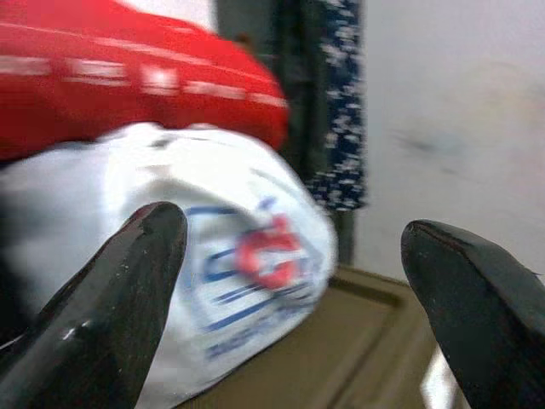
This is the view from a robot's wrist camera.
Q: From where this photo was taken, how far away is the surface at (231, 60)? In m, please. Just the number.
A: 0.421
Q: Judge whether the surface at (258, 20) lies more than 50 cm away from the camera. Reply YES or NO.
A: YES
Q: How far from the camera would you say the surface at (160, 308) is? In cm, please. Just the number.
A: 8.2
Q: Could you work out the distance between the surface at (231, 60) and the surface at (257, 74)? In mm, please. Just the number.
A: 38
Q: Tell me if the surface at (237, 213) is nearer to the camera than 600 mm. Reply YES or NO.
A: YES
